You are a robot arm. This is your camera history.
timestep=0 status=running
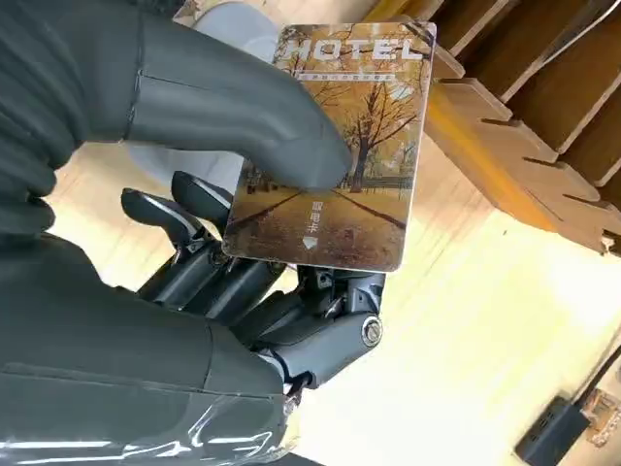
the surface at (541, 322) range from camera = 33.7 cm.
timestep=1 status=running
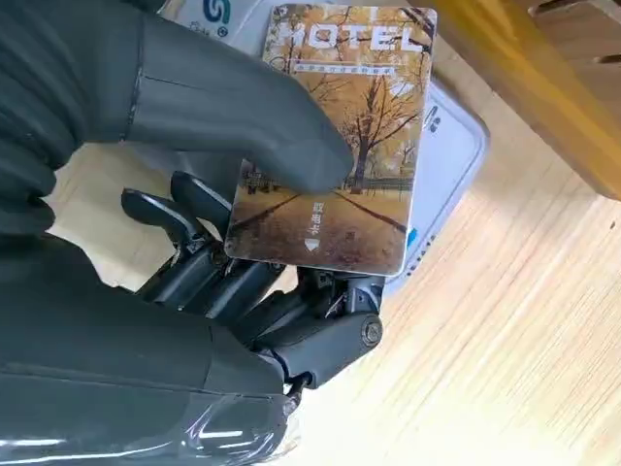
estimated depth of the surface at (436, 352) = 21.7 cm.
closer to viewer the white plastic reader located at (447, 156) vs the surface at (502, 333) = The white plastic reader located at (447, 156).
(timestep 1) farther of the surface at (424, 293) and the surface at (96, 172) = The surface at (424, 293).
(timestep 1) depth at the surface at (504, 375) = 23.1 cm.
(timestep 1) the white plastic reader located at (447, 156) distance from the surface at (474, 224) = 4.7 cm.
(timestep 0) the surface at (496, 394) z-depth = 34.3 cm.
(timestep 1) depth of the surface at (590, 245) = 22.4 cm.
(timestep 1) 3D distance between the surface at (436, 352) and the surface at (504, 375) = 5.1 cm.
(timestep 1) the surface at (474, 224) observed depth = 20.6 cm.
